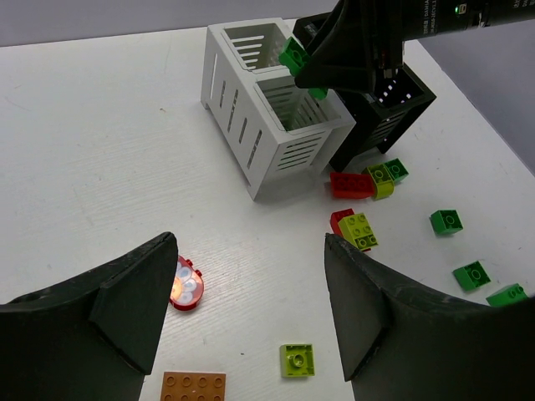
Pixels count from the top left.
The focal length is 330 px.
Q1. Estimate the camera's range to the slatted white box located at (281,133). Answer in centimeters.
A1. Roughly 34.6 centimeters from the viewpoint.

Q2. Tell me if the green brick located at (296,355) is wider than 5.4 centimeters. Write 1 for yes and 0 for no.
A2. 0

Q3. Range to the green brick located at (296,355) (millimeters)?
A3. The green brick located at (296,355) sits about 358 millimeters away.

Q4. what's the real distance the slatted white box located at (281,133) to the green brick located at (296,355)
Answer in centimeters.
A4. 24.2 centimeters

